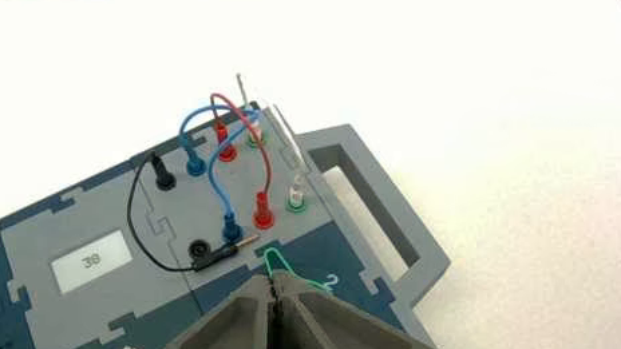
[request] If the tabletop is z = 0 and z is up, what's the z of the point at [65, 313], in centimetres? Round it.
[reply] 8cm.
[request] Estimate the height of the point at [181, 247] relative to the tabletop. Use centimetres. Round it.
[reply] 8cm.
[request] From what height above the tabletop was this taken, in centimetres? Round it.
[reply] 41cm.
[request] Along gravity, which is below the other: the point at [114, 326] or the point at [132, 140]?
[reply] The point at [132, 140].
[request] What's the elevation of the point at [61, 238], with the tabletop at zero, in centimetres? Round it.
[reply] 8cm.
